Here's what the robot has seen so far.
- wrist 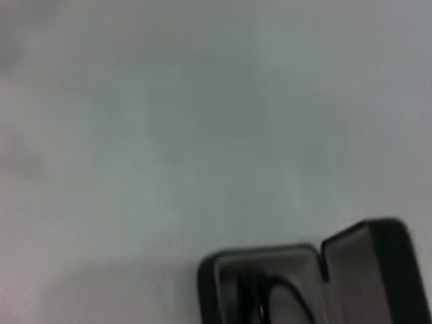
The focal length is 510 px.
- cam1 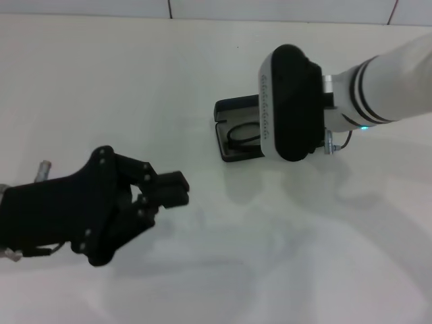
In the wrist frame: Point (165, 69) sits 10 inches from the camera.
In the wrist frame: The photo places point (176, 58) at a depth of 10 inches.
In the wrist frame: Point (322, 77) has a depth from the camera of 12 inches.
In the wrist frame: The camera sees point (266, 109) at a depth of 11 inches.
